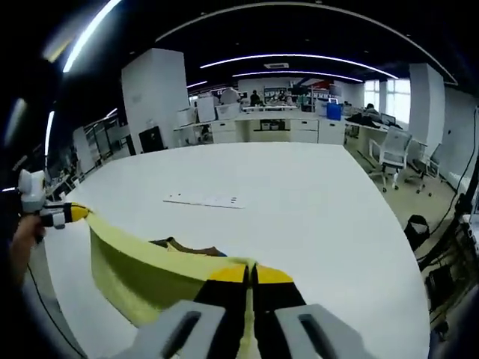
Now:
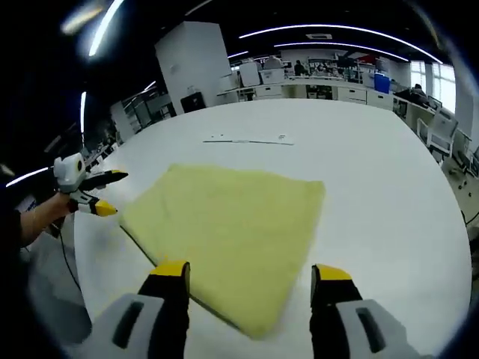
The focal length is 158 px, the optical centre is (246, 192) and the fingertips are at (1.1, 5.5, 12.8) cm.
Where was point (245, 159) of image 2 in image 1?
[204, 227]
